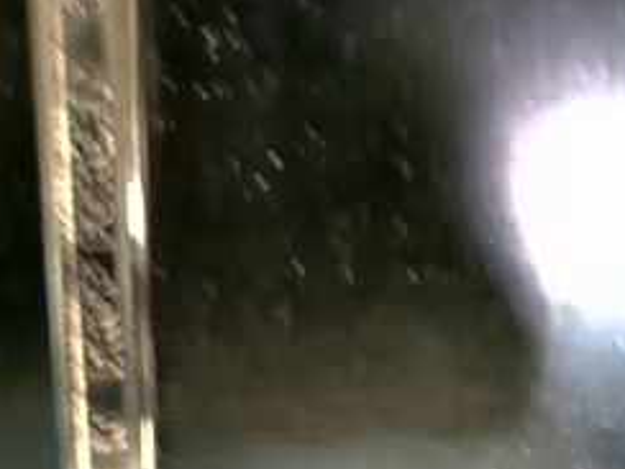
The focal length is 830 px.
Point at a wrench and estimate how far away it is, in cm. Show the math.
Location: (88, 234)
Opposite edges: (45, 237), (147, 230)
Apparent size = sqrt((147 - 45)^2 + (237 - 230)^2) = 102 px
True size ≈ 1.4 cm
Depth = focal length * true size / apparent size = 830 * 1.4 / 102 = 11.4 cm
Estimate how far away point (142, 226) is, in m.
0.112
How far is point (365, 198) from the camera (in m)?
0.110
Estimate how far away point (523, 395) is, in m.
0.119
